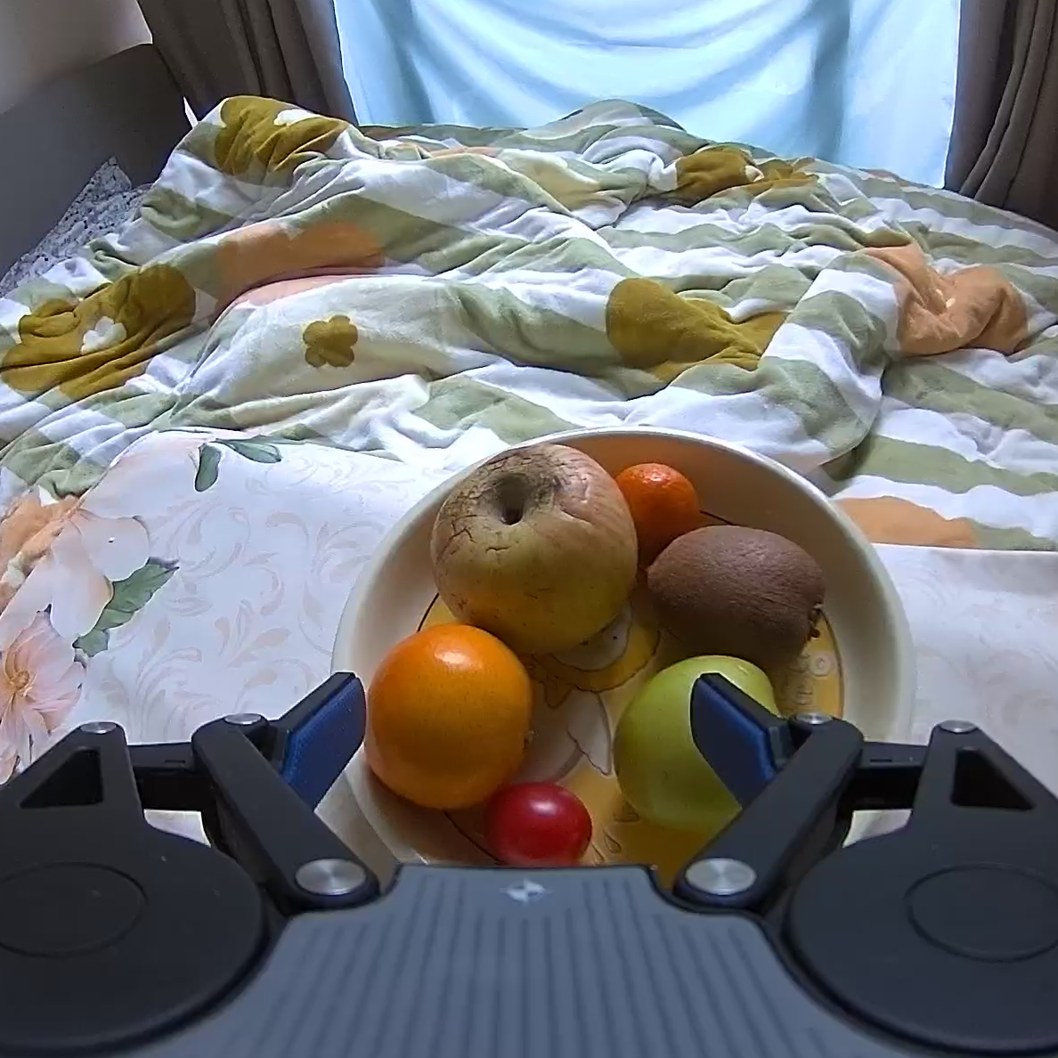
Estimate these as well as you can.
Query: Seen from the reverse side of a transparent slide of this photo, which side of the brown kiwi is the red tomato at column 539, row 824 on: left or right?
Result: right
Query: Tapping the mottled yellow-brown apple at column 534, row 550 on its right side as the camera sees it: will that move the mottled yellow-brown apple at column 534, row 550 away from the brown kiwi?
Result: yes
